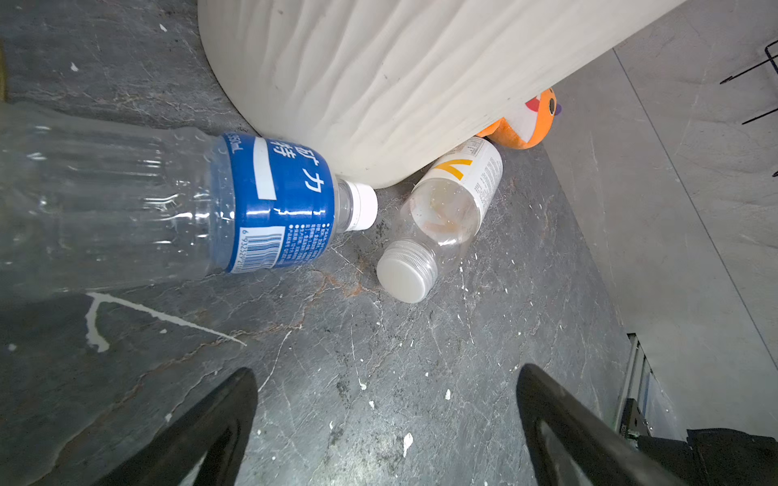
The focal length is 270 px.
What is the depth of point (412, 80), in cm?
13.3
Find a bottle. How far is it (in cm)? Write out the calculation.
Location: (436, 225)
Edge pixels: (406, 200), (473, 236)
Size in the image = sqrt((473 - 406)^2 + (236 - 200)^2) = 76 px
Physical size ≈ 6.0 cm
Depth = focal length * physical size / size in the image = 270 * 6.0 / 76 = 21.3 cm
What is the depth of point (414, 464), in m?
0.187
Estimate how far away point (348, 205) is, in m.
0.168
